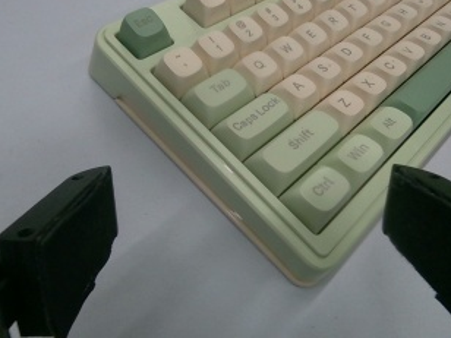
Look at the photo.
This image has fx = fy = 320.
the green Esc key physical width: 0.8 inches.
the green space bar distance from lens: 5.7 inches.
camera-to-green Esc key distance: 5.3 inches.
